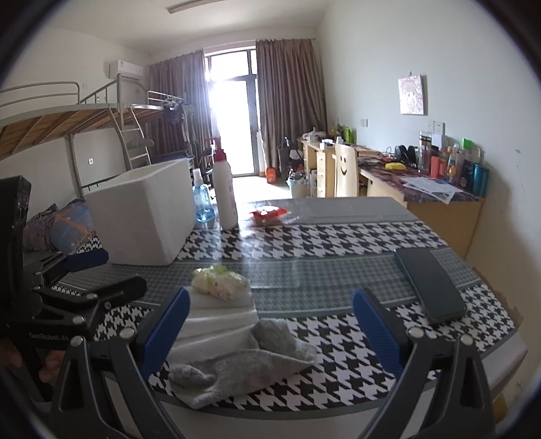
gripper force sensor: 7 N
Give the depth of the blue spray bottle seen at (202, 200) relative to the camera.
Approx. 43 centimetres.
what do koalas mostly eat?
koalas mostly eat eucalyptus leaves.
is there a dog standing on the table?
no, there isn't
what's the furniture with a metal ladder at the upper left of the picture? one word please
bed
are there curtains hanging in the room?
yes, there are
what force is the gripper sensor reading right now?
the gripper force sensor reads 7 N.
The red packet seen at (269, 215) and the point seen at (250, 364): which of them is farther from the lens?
The red packet.
